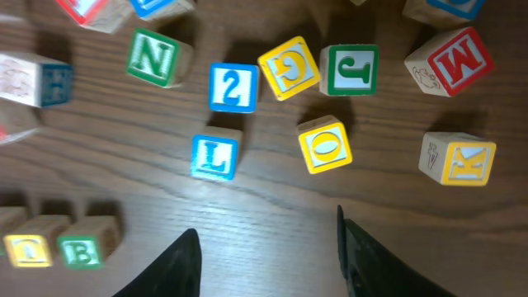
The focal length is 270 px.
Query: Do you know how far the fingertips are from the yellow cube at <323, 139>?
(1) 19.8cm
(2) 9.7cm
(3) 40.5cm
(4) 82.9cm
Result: 2
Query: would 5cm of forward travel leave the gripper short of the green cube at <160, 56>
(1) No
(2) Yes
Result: 2
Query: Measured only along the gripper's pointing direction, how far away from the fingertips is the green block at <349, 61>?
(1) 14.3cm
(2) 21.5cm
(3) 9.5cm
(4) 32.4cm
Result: 3
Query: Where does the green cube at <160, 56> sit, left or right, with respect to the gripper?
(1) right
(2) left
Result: 2
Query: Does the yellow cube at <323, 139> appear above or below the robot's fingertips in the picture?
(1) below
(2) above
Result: 2
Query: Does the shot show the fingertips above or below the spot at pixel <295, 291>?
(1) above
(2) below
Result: 1
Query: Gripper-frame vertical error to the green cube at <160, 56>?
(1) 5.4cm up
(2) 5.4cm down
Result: 1
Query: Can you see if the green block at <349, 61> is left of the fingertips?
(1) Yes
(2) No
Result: 2
